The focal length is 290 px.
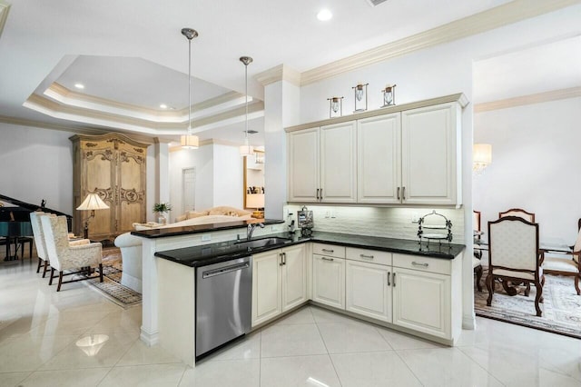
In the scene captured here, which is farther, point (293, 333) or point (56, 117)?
point (56, 117)

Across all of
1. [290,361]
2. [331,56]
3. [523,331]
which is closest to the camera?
[290,361]

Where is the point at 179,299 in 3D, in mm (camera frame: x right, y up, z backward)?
(-953, -907, -2473)

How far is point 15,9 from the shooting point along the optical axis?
2764 millimetres

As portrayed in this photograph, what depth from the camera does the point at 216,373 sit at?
227 centimetres

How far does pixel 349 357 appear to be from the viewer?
2488 millimetres

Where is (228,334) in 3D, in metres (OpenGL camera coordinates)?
(-0.56, -1.27, -2.59)

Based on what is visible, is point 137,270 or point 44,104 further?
point 44,104

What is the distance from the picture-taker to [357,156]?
3.39 meters

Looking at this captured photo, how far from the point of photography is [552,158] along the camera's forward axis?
5.01m

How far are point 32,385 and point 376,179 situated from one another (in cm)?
346

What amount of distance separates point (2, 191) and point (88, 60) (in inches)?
163

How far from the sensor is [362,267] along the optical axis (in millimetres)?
3082

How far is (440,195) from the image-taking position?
286 cm

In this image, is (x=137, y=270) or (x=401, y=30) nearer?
(x=401, y=30)

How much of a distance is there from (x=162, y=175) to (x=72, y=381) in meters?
7.02

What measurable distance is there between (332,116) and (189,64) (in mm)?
2038

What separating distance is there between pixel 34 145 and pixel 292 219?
21.9 feet

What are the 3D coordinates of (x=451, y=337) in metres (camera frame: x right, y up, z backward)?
(1.45, -1.29, -2.59)

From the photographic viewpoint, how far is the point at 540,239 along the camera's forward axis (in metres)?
4.78

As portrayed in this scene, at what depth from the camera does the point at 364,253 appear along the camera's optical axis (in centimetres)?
307

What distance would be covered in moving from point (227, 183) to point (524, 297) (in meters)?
7.54

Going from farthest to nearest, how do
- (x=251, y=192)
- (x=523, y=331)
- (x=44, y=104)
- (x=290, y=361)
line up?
(x=251, y=192) > (x=44, y=104) > (x=523, y=331) > (x=290, y=361)
